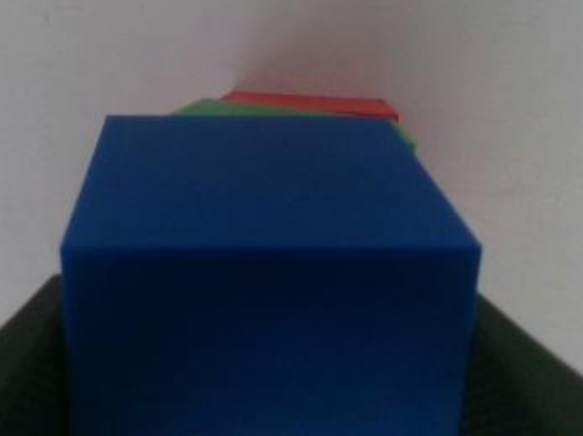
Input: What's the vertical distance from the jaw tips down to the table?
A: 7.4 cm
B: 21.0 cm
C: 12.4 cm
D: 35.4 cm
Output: C
